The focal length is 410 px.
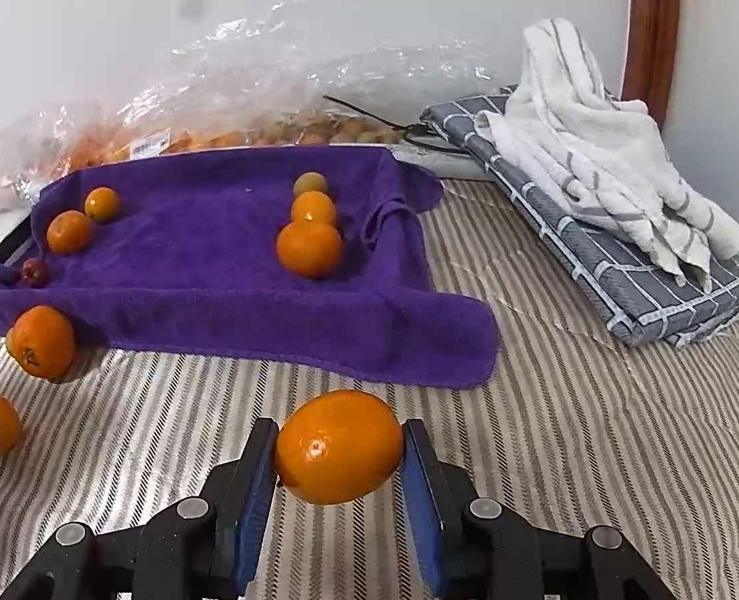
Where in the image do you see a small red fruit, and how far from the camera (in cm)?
[33,272], 23.4 cm

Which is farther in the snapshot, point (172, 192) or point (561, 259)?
point (172, 192)

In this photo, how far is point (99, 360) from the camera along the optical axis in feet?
0.652

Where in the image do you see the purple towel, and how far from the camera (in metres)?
[211, 272], 0.253 metres

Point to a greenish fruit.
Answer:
(311,183)

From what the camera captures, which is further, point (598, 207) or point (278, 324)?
point (598, 207)

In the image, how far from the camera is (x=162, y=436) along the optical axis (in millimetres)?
166

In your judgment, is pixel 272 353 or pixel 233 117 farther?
pixel 233 117

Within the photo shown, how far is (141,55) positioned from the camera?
0.401m

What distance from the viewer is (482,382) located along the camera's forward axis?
19.1 centimetres

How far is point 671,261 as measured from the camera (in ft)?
0.759

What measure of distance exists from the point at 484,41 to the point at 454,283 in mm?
376

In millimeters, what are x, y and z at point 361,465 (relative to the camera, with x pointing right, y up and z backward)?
(-2, -41, -98)

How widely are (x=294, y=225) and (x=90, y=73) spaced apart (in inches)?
18.02

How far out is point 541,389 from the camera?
0.192 metres

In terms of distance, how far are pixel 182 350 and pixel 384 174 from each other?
190mm

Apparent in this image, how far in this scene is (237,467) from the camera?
3.48 inches

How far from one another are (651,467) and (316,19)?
461 millimetres

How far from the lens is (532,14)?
1.334 feet

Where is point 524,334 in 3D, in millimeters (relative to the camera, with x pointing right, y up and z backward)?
(88, -19, -221)
